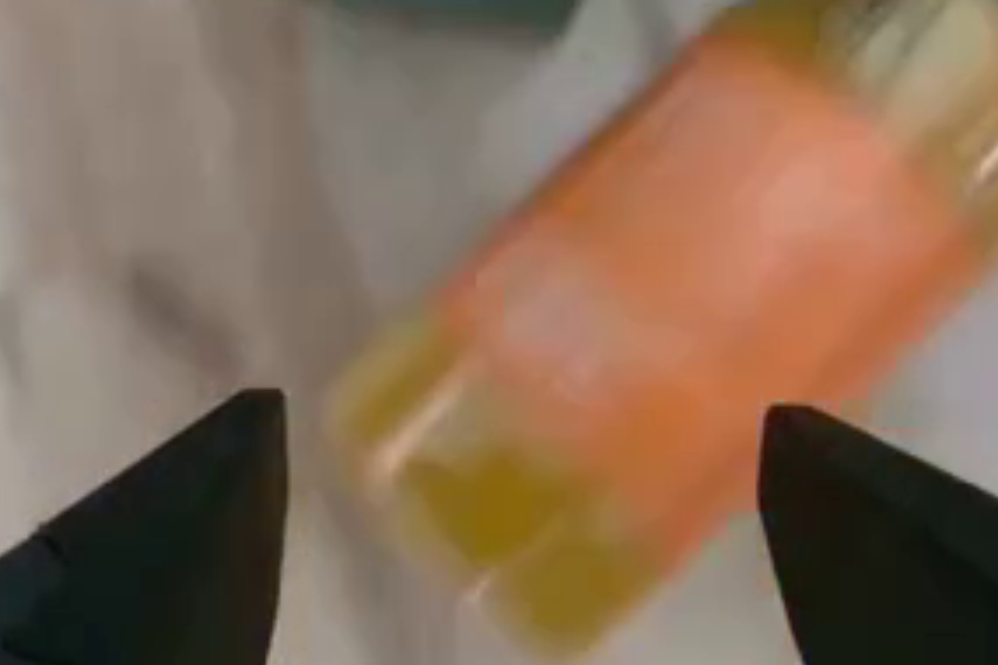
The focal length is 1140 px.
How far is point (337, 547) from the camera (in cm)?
16.9
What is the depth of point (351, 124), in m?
0.170
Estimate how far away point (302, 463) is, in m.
0.169
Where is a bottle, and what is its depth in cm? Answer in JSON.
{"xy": [877, 124], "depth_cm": 11.9}
